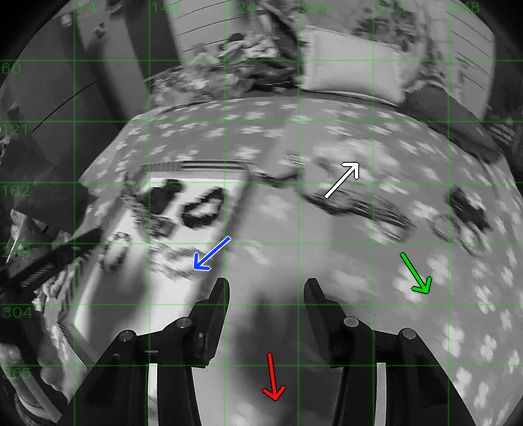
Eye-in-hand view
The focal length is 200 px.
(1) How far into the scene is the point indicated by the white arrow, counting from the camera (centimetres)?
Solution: It's 25.8 cm away.
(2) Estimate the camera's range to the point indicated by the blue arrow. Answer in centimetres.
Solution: 22.3 cm, roughly.
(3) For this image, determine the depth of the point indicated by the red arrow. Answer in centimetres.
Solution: It's roughly 14.0 cm from the lens.
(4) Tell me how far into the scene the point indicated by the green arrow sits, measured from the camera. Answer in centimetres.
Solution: Close to 17.1 cm.
